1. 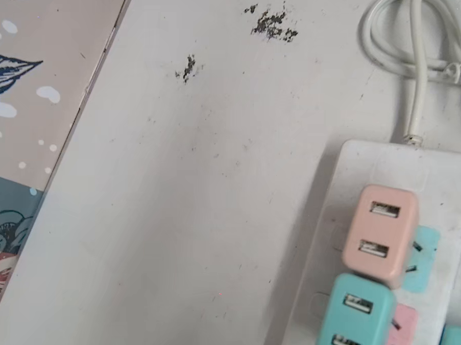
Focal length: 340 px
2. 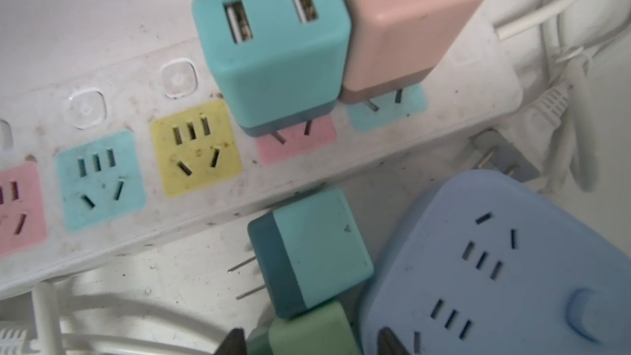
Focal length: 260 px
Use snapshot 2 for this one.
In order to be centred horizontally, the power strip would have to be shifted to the right.
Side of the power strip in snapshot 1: right.
